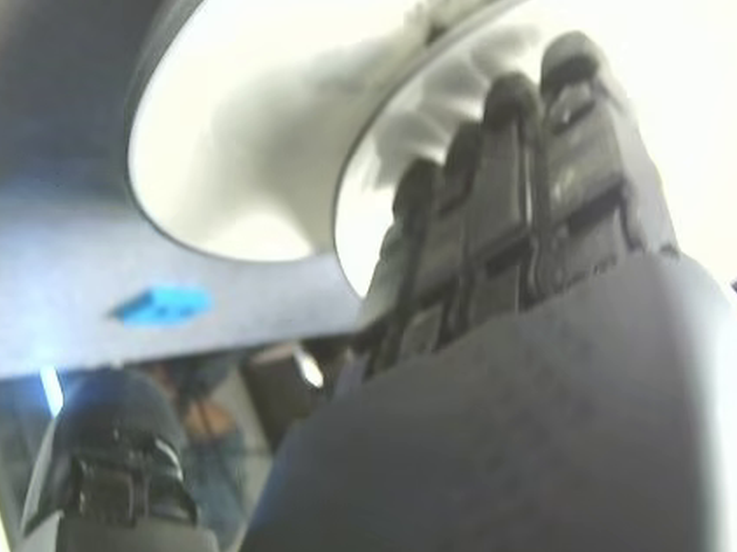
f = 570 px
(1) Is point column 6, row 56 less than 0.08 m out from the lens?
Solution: No
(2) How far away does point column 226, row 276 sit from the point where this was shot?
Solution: 30 cm
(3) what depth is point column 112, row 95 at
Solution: 14 cm
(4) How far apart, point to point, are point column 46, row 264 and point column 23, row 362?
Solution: 11 cm
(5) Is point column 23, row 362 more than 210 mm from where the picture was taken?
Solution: Yes
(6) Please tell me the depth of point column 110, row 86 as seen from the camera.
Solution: 14 cm
